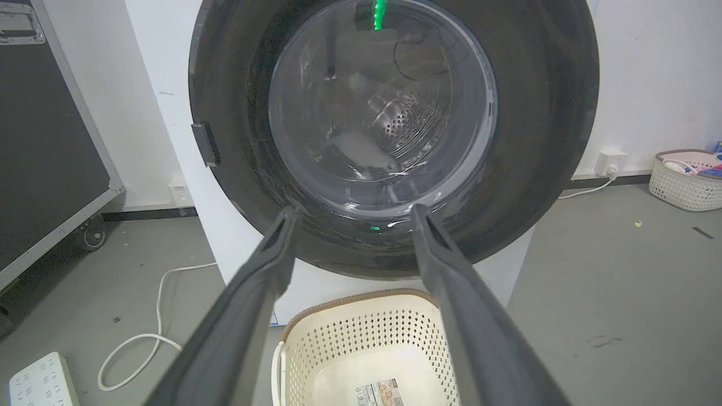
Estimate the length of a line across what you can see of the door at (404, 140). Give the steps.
Actual size ≈ 49.2 cm
Endpoints: (197, 140), (588, 140)
Apparent size = 588 - 197 = 391 px
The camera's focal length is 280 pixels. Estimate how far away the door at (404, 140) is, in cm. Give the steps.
Distance from the camera = focal length * actual size / apparent size = 280 * 49.2 / 391 = 35.2 cm
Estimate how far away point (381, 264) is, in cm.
44.8
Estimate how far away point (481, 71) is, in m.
0.36
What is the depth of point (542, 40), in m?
0.31
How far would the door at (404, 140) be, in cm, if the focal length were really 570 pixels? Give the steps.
Distance from the camera = focal length * actual size / apparent size = 570 * 49.2 / 391 = 71.7 cm
